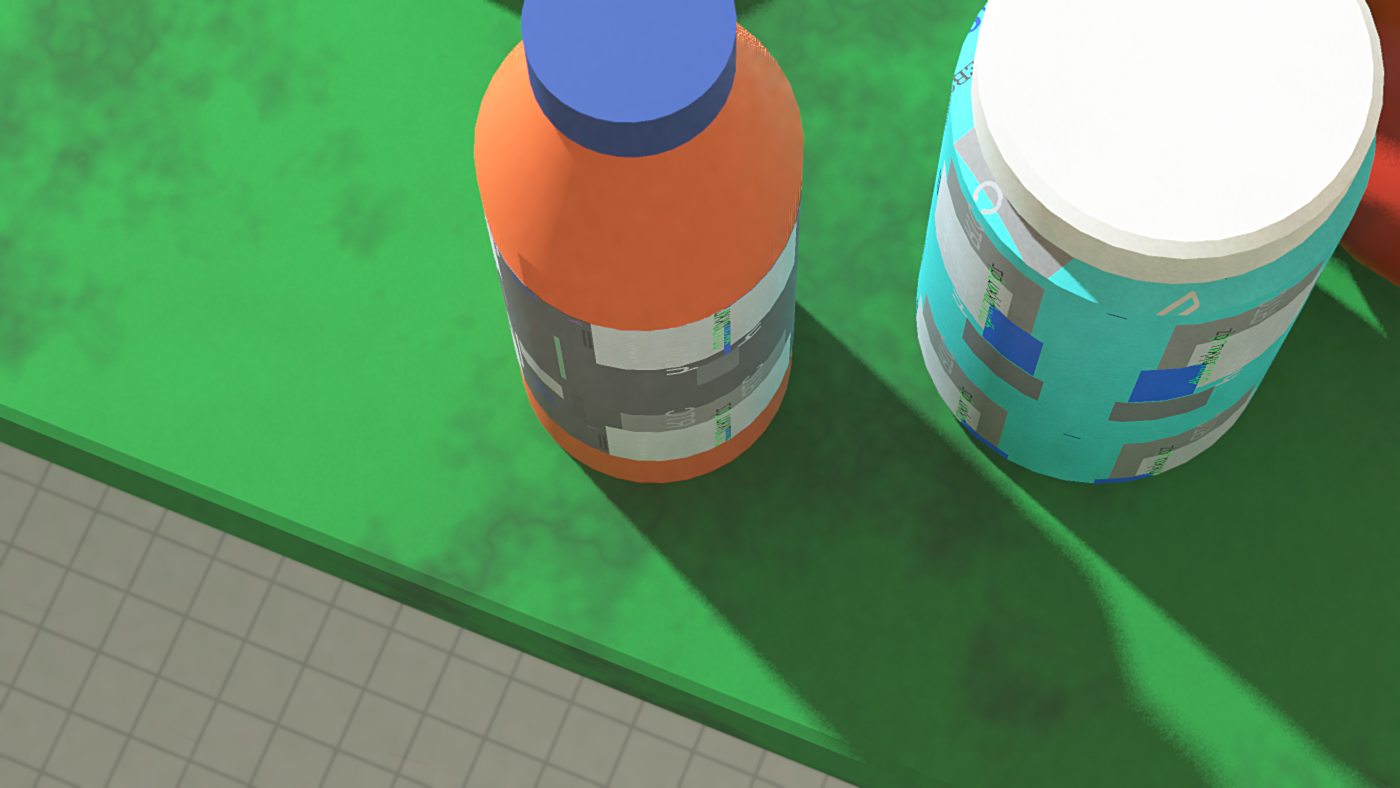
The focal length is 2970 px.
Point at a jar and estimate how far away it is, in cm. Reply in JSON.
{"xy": [1137, 217], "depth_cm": 43.3}
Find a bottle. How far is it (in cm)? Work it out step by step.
Pixel: (645, 229)
Edges: (491, 241), (798, 241)
Size in the image = 798 - 491 = 307 px
True size ≈ 4.9 cm
Distance from the camera = focal length · true size / size in the image = 2970 · 4.9 / 307 = 47.4 cm
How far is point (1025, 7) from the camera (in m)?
0.443
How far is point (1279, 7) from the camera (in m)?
0.443
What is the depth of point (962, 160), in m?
0.457
